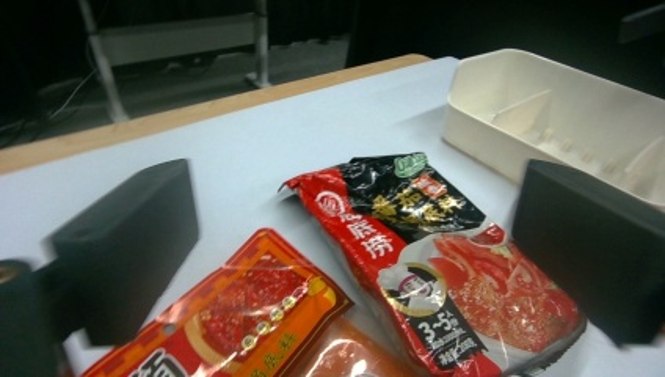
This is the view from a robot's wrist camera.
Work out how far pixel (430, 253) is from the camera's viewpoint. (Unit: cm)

22.6 centimetres.

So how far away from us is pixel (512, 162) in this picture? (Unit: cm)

35.1 centimetres.

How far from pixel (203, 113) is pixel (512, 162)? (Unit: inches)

14.5 inches.

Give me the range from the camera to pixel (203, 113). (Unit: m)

0.435 metres.

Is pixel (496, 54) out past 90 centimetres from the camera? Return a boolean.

False

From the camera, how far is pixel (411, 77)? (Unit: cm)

57.5 centimetres.

